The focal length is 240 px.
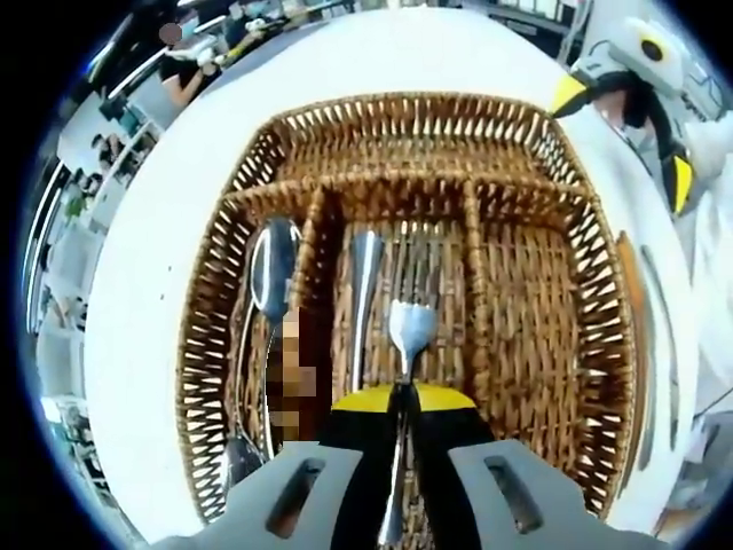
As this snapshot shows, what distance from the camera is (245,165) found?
0.15m

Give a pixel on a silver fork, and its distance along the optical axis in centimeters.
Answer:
(410, 327), 12.8 centimeters

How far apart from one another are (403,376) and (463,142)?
18.7 centimetres

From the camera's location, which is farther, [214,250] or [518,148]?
[518,148]

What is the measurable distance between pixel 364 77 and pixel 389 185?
27.3 centimetres

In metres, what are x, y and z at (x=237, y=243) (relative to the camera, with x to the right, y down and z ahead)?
(-0.114, -0.029, 0.149)

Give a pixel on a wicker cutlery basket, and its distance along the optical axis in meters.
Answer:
(538, 150), 0.161 meters

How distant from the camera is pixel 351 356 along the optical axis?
130 mm

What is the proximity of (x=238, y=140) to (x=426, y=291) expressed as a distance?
31.7cm

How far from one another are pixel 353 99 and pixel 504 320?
0.637ft

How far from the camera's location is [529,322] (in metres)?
0.13

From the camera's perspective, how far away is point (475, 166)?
0.550 feet

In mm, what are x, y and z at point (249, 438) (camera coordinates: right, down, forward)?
(-95, 102, 115)

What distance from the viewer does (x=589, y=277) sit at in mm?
115

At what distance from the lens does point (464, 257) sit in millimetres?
133

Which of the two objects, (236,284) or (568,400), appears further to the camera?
(236,284)

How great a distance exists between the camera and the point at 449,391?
0.10m

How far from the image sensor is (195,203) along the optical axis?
205 mm

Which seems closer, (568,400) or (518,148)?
(568,400)
